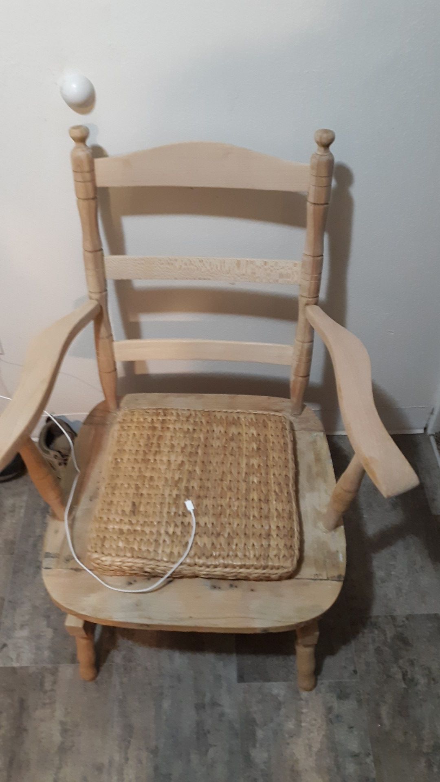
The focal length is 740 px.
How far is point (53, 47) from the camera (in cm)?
137.8
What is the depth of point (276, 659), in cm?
174.7
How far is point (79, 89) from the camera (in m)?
1.403
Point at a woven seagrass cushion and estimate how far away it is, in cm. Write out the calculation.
Location: (216, 488)
Edge pixels: (97, 501), (294, 488)
Apparent size = √((294 − 97)² + (501 − 488)²) = 197 px
Physical size ≈ 39.1 cm
Depth = focal length × physical size ÷ apparent size = 740 × 39.1 ÷ 197 = 146.9 cm
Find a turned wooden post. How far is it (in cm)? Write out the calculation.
Location: (95, 259)
Edge pixels: (78, 125), (111, 409)
Apparent size = √((111 − 78)² + (409 − 125)²) = 286 px
Physical size ≈ 56.8 cm
Depth = focal length × physical size ÷ apparent size = 740 × 56.8 ÷ 286 = 147.0 cm
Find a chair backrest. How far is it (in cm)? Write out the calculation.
Location: (202, 268)
Edge pixels: (75, 191), (317, 289)
Apparent size = √((317 − 75)² + (289 − 191)²) = 261 px
Physical size ≈ 50.7 cm
Depth = focal length × physical size ÷ apparent size = 740 × 50.7 ÷ 261 = 143.7 cm
